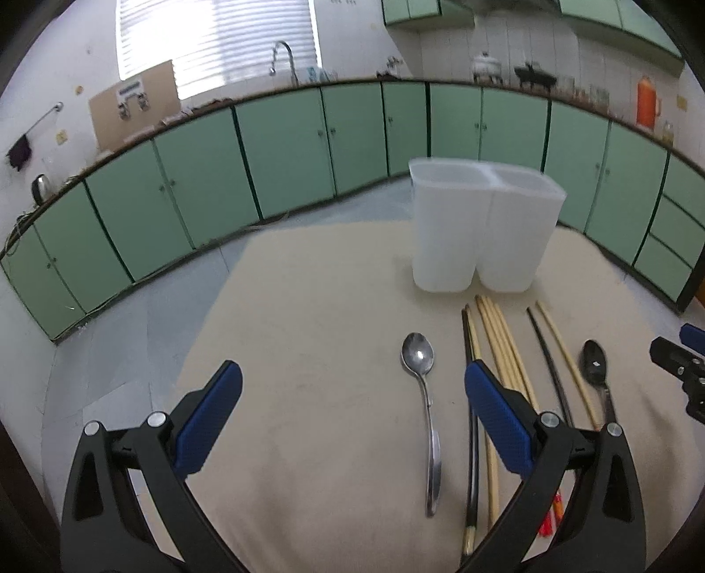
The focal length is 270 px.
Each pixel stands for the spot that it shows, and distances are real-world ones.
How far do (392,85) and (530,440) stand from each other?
1.97m

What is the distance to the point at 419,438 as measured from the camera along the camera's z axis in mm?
156

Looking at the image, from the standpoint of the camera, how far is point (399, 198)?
1.67 meters

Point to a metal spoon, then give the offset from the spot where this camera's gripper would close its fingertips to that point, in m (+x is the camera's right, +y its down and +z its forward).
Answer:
(424,396), offset (0.050, 0.042, 0.049)

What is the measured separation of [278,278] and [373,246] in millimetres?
120

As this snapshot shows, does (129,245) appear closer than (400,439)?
No

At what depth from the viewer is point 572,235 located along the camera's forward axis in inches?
12.47

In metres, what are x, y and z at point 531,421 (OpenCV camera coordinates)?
(0.057, 0.043, 0.066)

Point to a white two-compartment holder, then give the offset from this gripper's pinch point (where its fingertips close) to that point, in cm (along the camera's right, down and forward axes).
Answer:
(481, 229), offset (11.3, -8.8, 8.8)

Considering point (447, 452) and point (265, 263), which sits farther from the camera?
point (265, 263)

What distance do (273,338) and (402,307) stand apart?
12.1 centimetres

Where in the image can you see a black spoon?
(595,366)

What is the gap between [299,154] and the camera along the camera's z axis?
137.2 centimetres

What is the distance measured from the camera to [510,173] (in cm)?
21.5

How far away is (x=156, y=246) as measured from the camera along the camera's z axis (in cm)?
116.7

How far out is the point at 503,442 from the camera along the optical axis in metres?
0.07

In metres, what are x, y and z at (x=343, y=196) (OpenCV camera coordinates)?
(-0.075, -0.629, 1.765)

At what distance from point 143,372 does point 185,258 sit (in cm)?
74.7

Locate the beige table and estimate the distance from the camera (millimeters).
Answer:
(317, 335), 233 millimeters

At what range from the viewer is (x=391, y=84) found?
141.6 cm

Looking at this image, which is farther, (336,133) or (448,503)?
(336,133)
